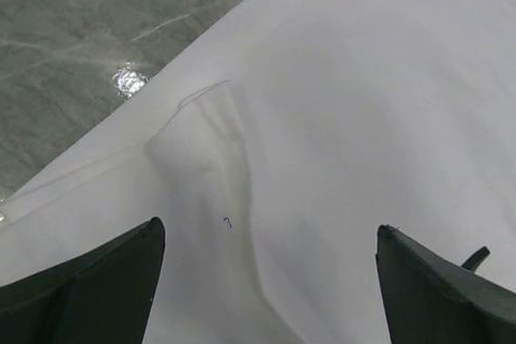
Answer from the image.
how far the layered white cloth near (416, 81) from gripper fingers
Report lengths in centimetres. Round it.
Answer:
About 15 cm
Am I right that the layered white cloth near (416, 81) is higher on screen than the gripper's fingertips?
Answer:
Yes
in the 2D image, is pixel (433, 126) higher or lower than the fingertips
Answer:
Higher
